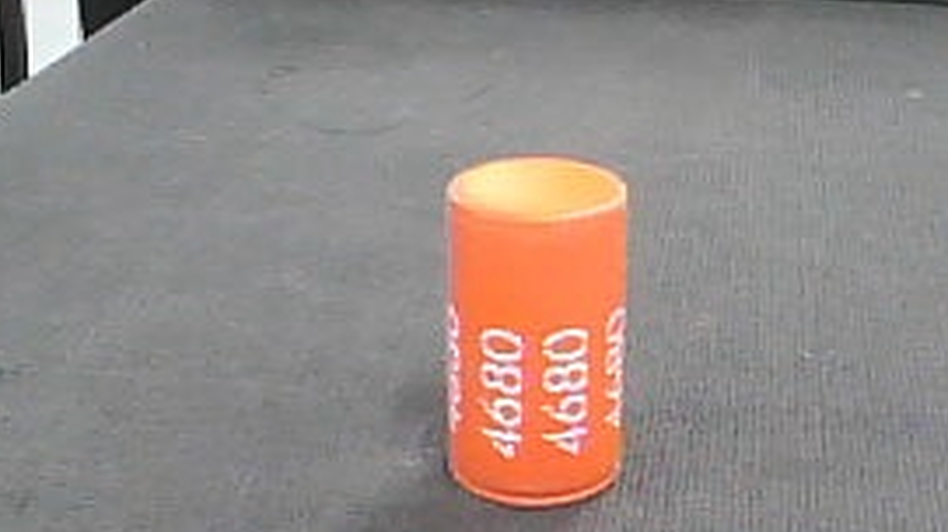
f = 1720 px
Prompt: how long is the orange cup at (540, 225) actually, not in the image
Measure in cm. No need to be exact.
Response: The actual length of the orange cup at (540, 225) is close to 9 cm.

Prompt: Jaw opening for the orange cup at (540, 225)? Measure in cm. No need to be exact.
Response: The estimated width of the orange cup at (540, 225) is 4 cm.

